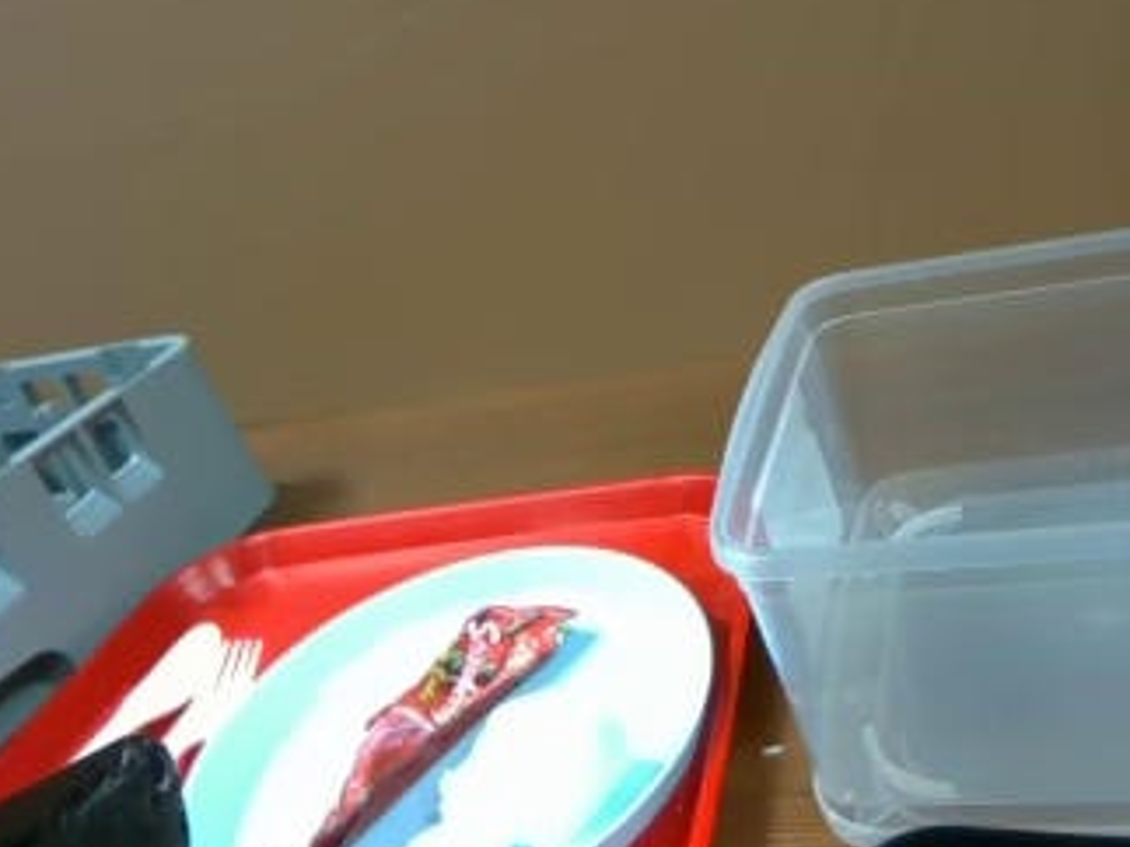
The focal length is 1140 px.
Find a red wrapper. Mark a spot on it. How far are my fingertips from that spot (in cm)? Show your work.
Where the fingertips would meet: at (725, 795), depth ≈ 9.5 cm
Red wrapper: at (509, 638), depth ≈ 42.7 cm
Forward = object depth - fingertip depth = 42.7 - 9.5 = 33.2 cm
Right of the fingertips ≈ -8.2 cm
Down from the fingertips ≈ 6.3 cm
Total distance = √(forward² + right² + down²) = √(33.2² + (-8.2)² + 6.3²) = 34.8 cm
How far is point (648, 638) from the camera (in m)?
0.42
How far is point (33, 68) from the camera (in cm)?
64.9
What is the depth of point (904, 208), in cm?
58.8
